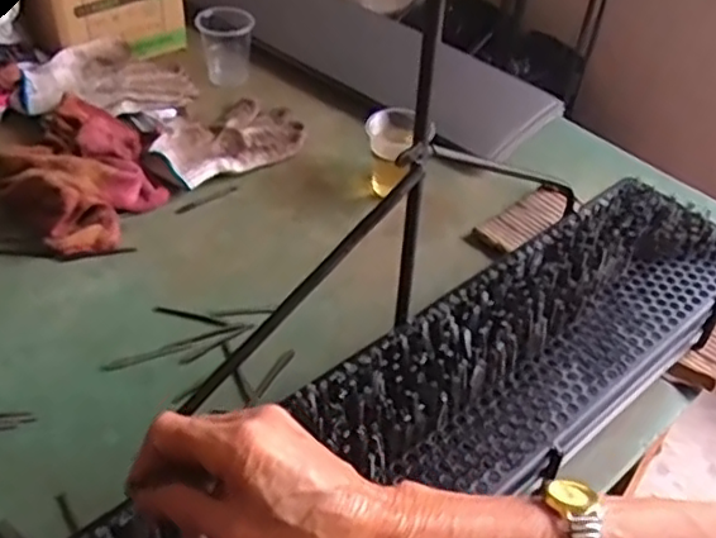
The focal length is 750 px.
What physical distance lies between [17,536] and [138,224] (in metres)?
0.327

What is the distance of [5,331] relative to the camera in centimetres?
62.6

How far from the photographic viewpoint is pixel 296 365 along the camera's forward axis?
0.612 m

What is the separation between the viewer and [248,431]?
0.353 meters

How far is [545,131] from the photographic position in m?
0.910

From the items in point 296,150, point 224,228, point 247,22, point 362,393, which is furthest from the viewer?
point 247,22

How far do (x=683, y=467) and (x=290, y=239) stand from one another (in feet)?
3.043

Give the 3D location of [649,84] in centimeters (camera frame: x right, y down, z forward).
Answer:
(66.1, -41.9, 168.4)

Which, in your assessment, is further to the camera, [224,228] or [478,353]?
[224,228]

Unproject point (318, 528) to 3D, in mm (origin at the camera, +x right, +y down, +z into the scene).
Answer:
(-18, 120, 346)

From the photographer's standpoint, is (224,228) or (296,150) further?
(296,150)

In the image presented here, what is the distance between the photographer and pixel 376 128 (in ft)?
2.483

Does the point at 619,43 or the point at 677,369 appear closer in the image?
the point at 677,369

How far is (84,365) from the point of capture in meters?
0.604

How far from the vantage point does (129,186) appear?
75.0 cm

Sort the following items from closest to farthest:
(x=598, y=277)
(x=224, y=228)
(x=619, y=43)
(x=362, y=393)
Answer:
(x=362, y=393)
(x=598, y=277)
(x=224, y=228)
(x=619, y=43)

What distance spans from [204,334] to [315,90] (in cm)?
40.8

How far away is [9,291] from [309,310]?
0.260 metres

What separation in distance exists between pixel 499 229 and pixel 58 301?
0.417 meters

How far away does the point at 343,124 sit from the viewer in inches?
35.04

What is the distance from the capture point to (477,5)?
1610 millimetres

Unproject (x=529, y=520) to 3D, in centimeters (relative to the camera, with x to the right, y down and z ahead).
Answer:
(8.5, 12.5, 36.7)

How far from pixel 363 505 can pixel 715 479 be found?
1146mm
